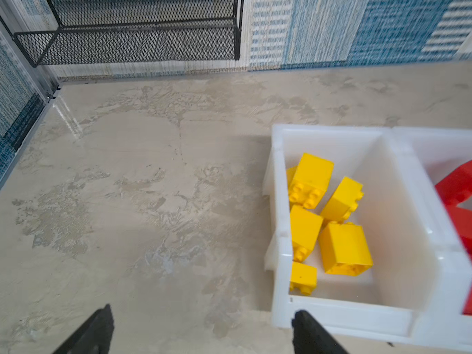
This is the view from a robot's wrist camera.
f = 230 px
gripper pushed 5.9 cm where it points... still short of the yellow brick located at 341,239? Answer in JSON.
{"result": true}

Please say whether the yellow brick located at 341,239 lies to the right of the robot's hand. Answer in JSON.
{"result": true}

